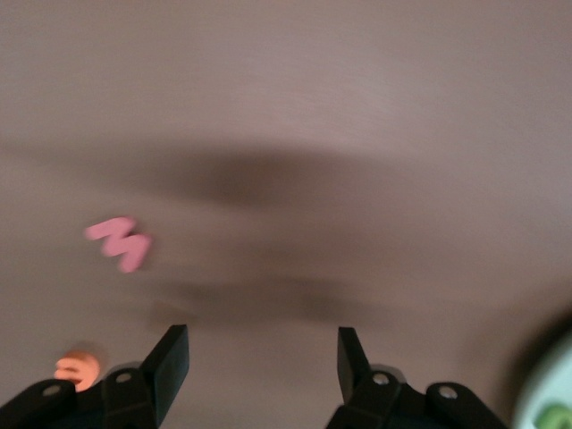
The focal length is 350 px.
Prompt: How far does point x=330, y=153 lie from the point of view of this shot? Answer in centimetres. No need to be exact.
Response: about 20 centimetres

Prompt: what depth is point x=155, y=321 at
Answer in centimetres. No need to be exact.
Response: about 22 centimetres

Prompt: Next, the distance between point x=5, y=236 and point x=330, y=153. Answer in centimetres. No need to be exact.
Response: about 21 centimetres

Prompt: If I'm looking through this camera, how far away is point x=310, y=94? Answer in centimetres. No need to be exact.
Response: about 19 centimetres

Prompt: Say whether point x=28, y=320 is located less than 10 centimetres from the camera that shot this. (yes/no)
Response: no

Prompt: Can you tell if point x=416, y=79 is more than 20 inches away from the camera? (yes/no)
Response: no

